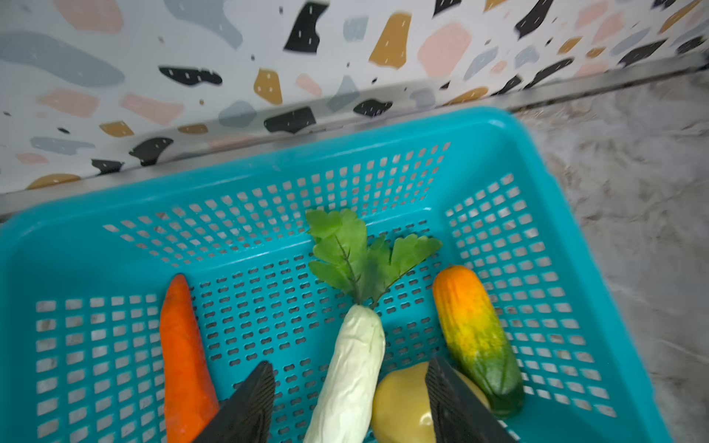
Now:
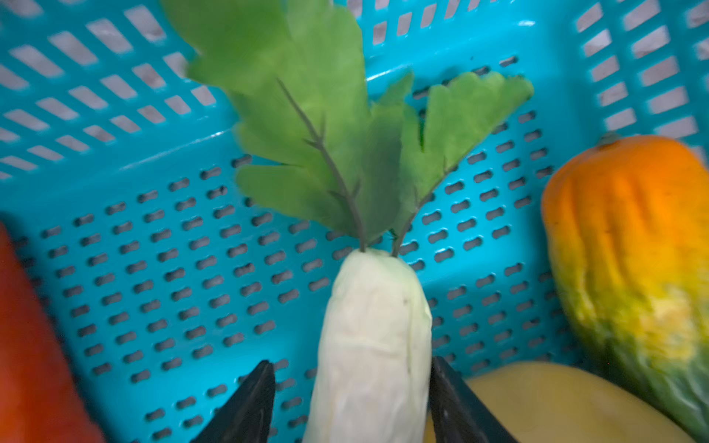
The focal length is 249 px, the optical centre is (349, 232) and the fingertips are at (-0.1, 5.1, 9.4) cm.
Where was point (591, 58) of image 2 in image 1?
[454, 227]
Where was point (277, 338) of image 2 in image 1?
[306, 346]
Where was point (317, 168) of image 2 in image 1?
[343, 267]
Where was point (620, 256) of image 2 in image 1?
[451, 312]
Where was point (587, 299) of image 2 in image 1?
[447, 332]
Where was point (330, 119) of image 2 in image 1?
[352, 250]
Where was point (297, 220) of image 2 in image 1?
[322, 287]
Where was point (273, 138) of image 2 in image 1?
[328, 254]
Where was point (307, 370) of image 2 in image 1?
[320, 365]
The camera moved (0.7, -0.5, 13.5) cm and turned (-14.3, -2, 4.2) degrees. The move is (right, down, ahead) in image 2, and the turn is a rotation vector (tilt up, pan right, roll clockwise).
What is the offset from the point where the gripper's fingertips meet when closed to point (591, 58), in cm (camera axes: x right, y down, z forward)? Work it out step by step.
In image 1: (454, 227)
Lens distortion: small
Without the rotation = (454, 227) rotated by (14.3, 2, -4.2) degrees = (466, 154)
Parallax in x = 466 − 591 = -125 px
Pixels from centre = 466 − 349 = 117 px
Depth = (focal length × move right − pixels from centre × move ahead) ÷ parallax = (249 × 0.7 − 117 × 13.5) ÷ (-125) = (174.3 − 1579.5) ÷ (-125) = -1405.2 ÷ (-125) = 11.2 cm
Right of the camera ≈ 10.9 cm
Down from the camera ≈ -7.3 cm
From the fingertips = (right, down, depth) − fingertips = (10.9, -7.3, 11.2) − (-0.1, 5.1, 9.4) = (11.0, -12.4, 1.8) cm
Would closing now pinch that exact spot? no
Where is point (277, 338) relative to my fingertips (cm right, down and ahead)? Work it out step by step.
In image 1: (306, 346)
Lens distortion: small, but non-square pixels can throw off triangulation
Estimated depth ≈ 11.7 cm
Right of the camera ≈ -3.4 cm
Down from the camera ≈ 4.6 cm
From the fingertips = (right, down, depth) − fingertips = (-3.4, 4.6, 11.7) − (-0.1, 5.1, 9.4) = (-3.3, -0.5, 2.3) cm
Would closing now pinch that exact spot? no
